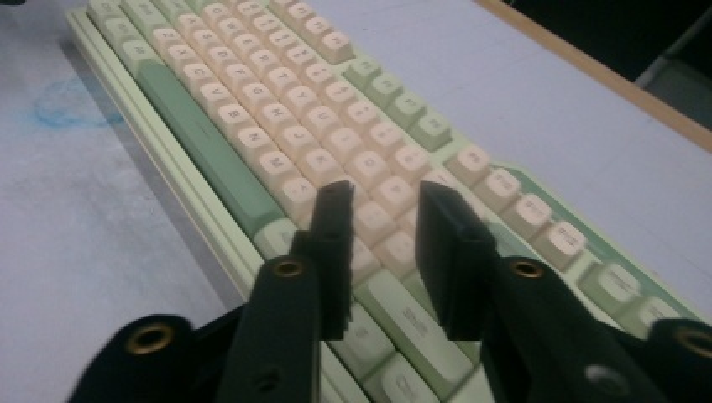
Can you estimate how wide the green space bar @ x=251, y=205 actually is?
roughly 1.7 cm
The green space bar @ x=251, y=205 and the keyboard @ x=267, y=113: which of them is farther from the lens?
the keyboard
